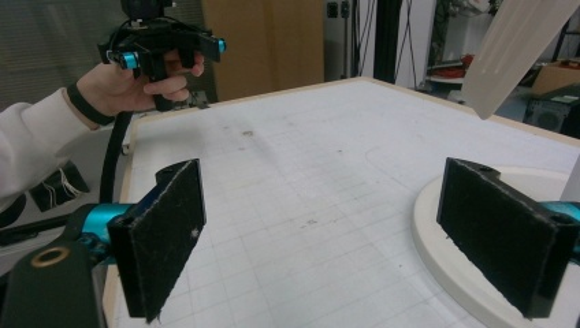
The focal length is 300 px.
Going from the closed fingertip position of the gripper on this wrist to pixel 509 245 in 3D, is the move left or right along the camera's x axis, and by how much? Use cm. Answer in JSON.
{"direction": "right", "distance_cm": 4.3}

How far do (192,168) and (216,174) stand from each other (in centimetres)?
27.9

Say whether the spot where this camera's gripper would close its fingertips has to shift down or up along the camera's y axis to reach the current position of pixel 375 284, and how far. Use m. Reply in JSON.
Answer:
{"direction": "down", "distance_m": 0.078}

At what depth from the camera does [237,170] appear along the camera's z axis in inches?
14.47

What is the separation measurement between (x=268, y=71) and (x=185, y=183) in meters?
2.00

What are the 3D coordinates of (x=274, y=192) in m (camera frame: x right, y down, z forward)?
(-0.017, 0.031, 0.319)

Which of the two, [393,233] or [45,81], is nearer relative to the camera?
[393,233]

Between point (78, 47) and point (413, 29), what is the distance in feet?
8.46

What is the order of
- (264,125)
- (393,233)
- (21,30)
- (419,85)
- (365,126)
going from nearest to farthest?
(393,233) → (365,126) → (264,125) → (21,30) → (419,85)

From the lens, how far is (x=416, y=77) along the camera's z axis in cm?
256.1

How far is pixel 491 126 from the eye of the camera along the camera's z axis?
42.3 centimetres

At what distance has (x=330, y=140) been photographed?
42.6 centimetres

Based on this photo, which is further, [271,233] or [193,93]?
[193,93]

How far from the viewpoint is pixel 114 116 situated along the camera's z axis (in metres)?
0.41

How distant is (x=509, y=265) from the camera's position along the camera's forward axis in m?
0.07

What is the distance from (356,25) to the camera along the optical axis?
1.42 m

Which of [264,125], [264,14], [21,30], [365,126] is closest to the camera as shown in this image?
[365,126]

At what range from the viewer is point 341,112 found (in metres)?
0.52

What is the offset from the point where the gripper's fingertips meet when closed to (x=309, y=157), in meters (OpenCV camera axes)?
(0.016, -0.014, 0.270)

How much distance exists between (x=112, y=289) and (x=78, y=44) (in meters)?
2.66

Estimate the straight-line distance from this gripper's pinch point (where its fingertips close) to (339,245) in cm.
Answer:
14.7

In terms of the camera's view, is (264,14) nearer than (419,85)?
Yes

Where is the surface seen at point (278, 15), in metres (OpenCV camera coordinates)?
(-0.075, -0.924, 1.850)

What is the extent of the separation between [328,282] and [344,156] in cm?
19.5

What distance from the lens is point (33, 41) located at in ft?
6.88

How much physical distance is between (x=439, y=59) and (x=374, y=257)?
325.1 centimetres

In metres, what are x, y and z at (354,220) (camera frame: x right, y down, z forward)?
(0.058, 0.052, 0.267)
